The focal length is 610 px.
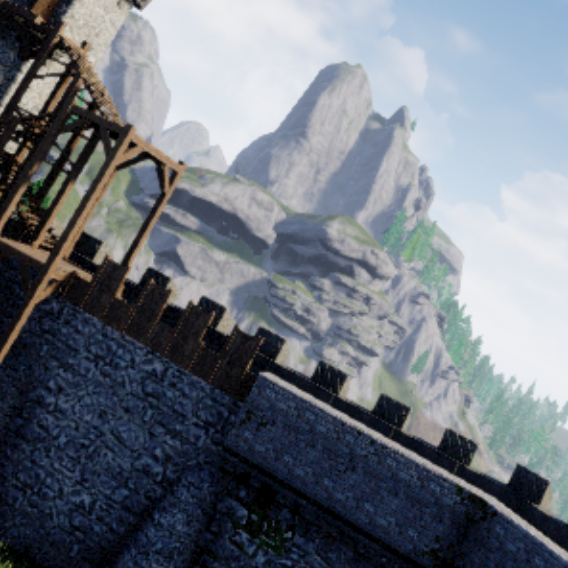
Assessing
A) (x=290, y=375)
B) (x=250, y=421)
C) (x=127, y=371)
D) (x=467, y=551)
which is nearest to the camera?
(x=467, y=551)

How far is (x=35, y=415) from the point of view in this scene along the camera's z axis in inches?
967

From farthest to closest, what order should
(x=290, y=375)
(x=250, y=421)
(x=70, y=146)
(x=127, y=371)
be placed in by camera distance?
(x=70, y=146) > (x=290, y=375) > (x=127, y=371) > (x=250, y=421)

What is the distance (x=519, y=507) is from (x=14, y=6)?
95.0ft

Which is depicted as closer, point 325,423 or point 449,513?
point 449,513

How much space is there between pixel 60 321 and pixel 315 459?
11.2 metres

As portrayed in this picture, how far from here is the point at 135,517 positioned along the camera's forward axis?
2253 cm

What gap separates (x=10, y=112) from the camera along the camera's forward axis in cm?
2887

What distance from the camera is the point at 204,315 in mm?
22913

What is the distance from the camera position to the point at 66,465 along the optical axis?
936 inches

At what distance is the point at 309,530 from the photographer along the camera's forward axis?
66.8ft

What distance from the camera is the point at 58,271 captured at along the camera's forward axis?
2441cm

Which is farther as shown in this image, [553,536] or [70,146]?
[70,146]

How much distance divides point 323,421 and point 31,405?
1121cm

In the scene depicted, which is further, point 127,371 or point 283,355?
point 283,355

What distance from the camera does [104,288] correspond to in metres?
24.5

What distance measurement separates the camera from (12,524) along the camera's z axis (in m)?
24.1

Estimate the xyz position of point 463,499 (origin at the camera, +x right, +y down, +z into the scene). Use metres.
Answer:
(5.54, 6.51, 18.35)

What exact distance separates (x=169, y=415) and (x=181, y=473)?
1982mm

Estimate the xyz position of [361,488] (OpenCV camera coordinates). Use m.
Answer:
(2.60, 6.36, 19.50)

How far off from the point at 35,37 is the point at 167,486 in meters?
21.6

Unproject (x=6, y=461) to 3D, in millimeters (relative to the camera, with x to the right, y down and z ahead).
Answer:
(-9593, 6280, 24615)

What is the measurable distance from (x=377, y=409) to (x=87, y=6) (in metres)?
24.7
